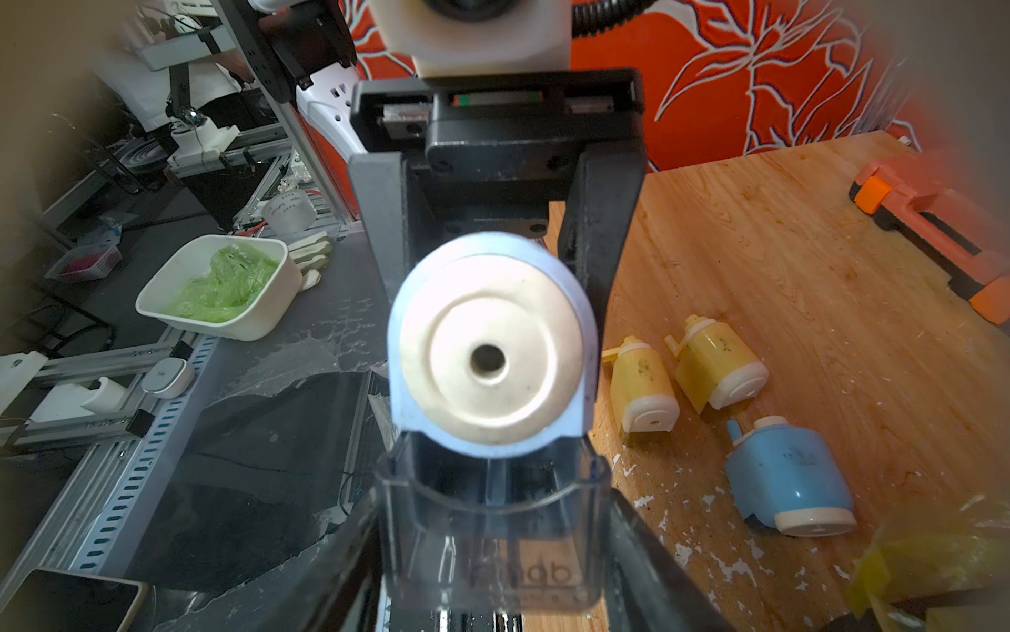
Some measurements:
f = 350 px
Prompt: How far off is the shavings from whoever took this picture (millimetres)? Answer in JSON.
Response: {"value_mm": 304}

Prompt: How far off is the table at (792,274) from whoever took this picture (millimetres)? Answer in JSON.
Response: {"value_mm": 476}

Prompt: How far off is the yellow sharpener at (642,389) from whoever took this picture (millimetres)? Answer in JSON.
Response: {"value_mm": 326}

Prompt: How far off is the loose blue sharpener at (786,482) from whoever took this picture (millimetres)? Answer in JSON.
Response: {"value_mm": 268}

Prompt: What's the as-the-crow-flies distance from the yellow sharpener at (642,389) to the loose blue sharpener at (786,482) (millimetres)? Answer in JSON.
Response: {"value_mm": 117}

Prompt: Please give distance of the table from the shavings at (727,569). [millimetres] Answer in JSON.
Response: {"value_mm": 365}

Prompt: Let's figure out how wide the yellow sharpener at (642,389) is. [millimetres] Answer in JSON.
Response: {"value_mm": 56}

